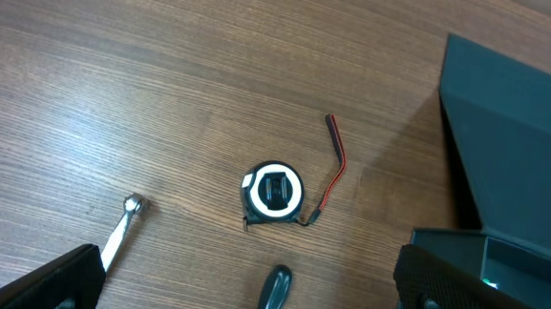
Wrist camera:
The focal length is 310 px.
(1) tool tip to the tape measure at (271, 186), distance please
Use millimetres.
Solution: 167
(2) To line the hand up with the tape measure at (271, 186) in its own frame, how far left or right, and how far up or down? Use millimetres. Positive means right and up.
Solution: [17, -71]
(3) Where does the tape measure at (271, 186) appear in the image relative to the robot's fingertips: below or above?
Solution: above
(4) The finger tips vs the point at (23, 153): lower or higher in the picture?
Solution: lower
